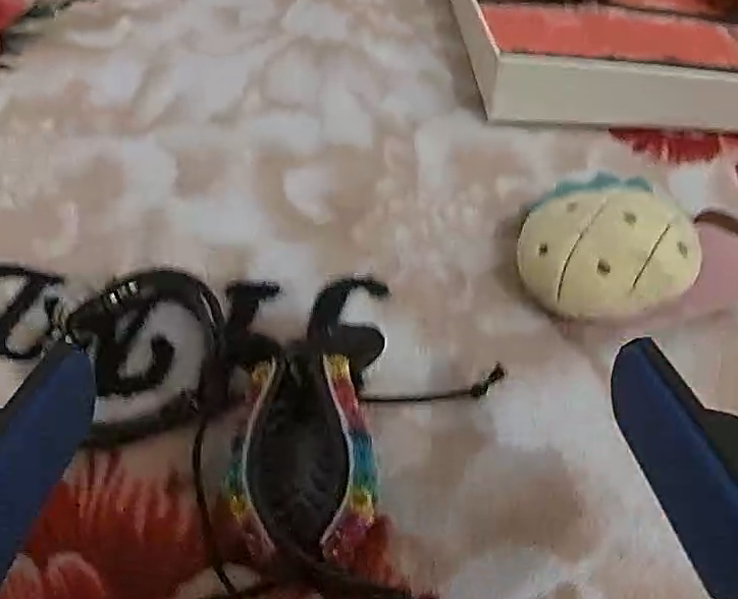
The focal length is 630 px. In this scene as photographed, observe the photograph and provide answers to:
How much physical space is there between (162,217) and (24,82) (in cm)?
14.4

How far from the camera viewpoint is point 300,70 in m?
0.30

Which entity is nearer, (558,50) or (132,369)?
(132,369)

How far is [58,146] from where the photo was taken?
0.26 m

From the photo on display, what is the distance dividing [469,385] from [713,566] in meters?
0.12

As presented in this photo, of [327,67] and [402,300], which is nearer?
[402,300]

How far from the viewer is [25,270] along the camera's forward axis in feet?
0.70

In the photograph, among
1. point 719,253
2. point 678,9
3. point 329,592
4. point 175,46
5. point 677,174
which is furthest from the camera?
point 678,9

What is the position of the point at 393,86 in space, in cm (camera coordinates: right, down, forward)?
(1.2, -10.3, 29.2)

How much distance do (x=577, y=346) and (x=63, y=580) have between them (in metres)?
0.17

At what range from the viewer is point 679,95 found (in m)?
0.26

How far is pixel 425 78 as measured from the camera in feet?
0.98

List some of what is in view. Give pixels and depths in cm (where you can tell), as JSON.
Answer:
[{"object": "black cord bracelet", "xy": [157, 339]}, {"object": "cream plush clip", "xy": [611, 253], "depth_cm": 18.2}, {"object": "rainbow woven bracelet", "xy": [305, 461]}]

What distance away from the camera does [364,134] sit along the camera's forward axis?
268mm

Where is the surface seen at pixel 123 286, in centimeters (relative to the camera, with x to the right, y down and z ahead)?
(-8.3, -0.2, 20.4)

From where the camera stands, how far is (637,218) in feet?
0.61

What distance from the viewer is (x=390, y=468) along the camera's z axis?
0.18 metres
